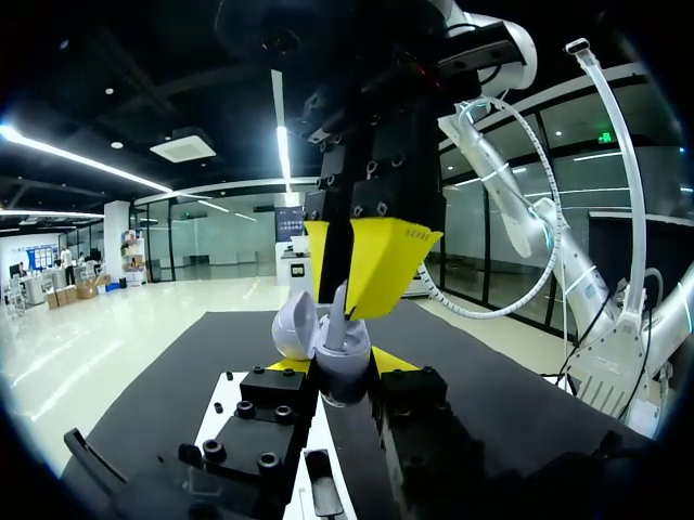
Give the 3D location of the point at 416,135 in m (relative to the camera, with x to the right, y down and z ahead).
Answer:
(0.023, -0.044, 0.068)

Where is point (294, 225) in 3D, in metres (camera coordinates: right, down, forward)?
(-1.071, -0.729, 4.248)

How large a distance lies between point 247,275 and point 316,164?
2.87 m

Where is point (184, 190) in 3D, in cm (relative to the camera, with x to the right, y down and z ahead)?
(-386.3, -172.6, 410.9)

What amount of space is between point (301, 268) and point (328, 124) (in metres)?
2.55

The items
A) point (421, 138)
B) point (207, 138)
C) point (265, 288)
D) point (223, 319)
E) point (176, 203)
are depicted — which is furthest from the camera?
point (176, 203)

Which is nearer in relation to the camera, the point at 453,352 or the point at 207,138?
the point at 453,352

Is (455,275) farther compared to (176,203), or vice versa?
(176,203)

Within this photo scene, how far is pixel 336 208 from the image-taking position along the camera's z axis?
0.333 feet

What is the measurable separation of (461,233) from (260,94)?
3333mm

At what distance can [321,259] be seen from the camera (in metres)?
0.10

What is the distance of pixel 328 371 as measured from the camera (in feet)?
0.31

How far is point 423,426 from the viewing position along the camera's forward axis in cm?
5.6

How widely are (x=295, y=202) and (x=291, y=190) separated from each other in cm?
32.2

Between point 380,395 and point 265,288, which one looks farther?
point 265,288

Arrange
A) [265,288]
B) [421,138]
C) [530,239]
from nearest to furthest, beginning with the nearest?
1. [421,138]
2. [530,239]
3. [265,288]

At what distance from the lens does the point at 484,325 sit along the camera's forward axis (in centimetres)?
202.7

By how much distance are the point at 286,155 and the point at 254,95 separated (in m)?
1.46

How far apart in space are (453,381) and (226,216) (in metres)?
5.45

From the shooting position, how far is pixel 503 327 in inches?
75.23

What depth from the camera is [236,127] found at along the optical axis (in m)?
2.62

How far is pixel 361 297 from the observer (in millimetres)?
79

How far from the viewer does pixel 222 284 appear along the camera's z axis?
419.9 centimetres
